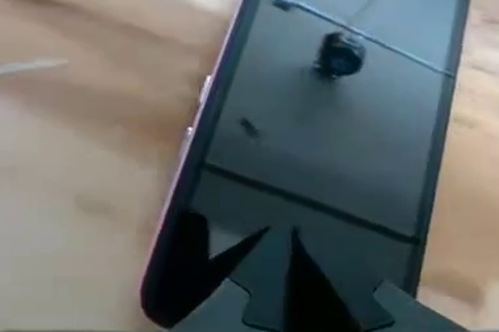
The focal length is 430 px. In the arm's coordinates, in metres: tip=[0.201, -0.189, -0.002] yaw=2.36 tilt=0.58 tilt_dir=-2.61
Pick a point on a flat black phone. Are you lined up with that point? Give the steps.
Flat black phone: pixel (334, 124)
Going straight down, the gripper lands at: (288, 250)
Error right in the image ≈ 0.014 m
Error up in the image ≈ 0.037 m
Image right, in the arm's axes = (cos(yaw), sin(yaw)) = (cos(2.36), sin(2.36)) = (-0.710, 0.704)
Image up, in the arm's axes = (-sin(yaw), cos(yaw)) = (-0.704, -0.710)
Move = error right × image right + error up × image up = 0.014 × (-0.710, 0.704) + 0.037 × (-0.704, -0.710) = (-0.036, -0.016) m
Target = tip + move = (0.201, -0.189) + (-0.036, -0.016) = (0.165, -0.205) m
Distance to move = √((-0.036)² + (-0.016)²) = 0.039 m
Lined up (within 0.02 m)? 0.039 ≥ 0.02, so no
